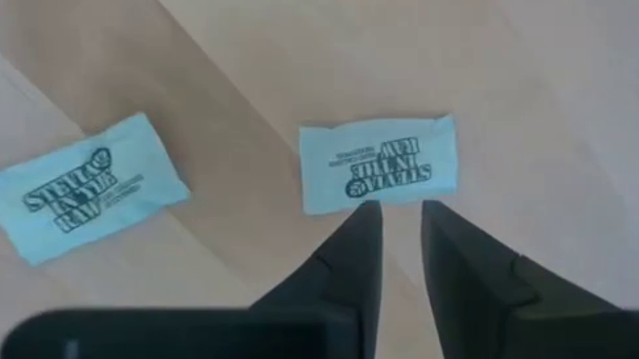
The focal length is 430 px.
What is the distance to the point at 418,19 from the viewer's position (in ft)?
0.480

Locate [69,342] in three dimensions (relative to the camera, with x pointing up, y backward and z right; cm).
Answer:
(-1.3, -3.7, -2.0)

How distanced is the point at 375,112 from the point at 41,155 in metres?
0.112

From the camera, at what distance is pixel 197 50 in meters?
0.142

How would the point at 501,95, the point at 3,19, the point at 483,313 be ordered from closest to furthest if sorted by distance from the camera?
the point at 483,313, the point at 3,19, the point at 501,95

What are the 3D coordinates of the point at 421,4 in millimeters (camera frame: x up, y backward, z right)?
(62, -145, 36)

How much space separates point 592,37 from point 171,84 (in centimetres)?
15.6

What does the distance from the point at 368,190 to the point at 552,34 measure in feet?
0.300

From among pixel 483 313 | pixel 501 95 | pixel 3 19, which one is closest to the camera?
pixel 483 313

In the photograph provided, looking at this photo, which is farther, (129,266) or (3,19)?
(129,266)

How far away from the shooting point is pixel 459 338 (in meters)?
0.074

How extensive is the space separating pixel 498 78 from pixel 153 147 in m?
0.126

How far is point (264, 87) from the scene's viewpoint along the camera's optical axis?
147mm

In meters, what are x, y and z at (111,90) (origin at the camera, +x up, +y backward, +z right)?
(0.029, -0.143, -0.067)

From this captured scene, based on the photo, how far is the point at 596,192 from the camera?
0.170 m

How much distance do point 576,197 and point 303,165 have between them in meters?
0.115

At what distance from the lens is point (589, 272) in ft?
0.590

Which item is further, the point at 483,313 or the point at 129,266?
the point at 129,266

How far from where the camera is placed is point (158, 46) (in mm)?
141

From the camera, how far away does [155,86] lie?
144 millimetres

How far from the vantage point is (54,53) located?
0.453 ft

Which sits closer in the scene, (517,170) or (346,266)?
(346,266)
